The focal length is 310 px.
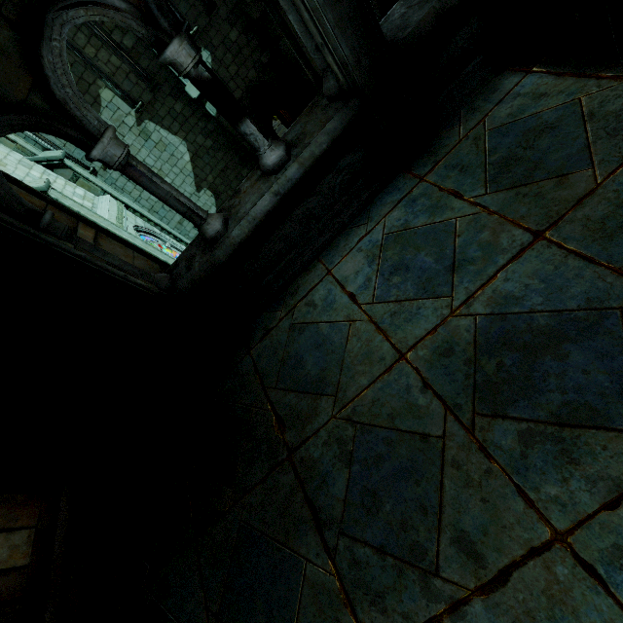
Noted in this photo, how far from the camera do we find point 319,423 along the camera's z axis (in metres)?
2.80

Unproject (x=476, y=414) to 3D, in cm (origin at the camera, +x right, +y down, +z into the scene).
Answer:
(112, 70, 212)

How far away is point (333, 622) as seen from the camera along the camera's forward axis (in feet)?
6.93

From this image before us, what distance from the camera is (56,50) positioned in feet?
7.02

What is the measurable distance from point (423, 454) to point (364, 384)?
2.33ft

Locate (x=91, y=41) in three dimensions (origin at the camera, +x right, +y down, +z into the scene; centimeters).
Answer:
(-685, -843, 973)

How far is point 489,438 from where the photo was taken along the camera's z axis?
2018 mm

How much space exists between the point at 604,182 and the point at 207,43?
43.7 ft

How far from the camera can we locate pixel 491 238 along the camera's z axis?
2566 millimetres

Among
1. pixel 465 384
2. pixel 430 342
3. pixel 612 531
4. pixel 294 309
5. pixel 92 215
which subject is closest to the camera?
pixel 612 531

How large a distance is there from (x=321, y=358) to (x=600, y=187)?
8.34 ft

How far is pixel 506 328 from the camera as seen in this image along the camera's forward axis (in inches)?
87.4

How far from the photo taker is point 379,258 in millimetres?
3184

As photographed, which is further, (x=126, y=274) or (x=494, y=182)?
(x=126, y=274)

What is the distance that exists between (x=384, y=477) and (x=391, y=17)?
423 centimetres

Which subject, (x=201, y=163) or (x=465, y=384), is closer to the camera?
(x=465, y=384)

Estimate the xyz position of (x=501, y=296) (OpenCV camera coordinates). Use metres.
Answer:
(1.42, -0.11, 2.33)

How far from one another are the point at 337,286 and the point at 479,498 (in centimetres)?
217

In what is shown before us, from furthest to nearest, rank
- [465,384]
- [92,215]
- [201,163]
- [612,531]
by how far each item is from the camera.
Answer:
[201,163] > [92,215] > [465,384] > [612,531]

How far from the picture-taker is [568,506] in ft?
5.53

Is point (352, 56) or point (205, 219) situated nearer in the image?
point (352, 56)

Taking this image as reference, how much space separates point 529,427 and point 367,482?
3.83 ft

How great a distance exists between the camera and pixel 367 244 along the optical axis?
336 cm
